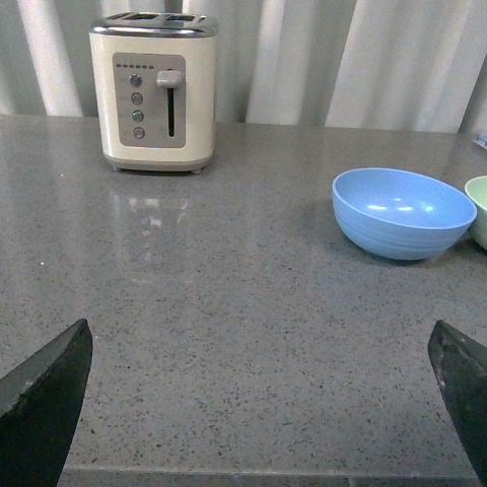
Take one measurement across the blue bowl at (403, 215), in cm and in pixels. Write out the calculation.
Actual span ≈ 11.6 cm
Opposite edges: (333, 201), (466, 228)
Apparent span = √((466 − 333)² + (228 − 201)²) = 136 px
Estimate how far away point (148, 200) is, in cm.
48.9
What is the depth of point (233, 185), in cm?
53.6
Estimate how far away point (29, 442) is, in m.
0.073
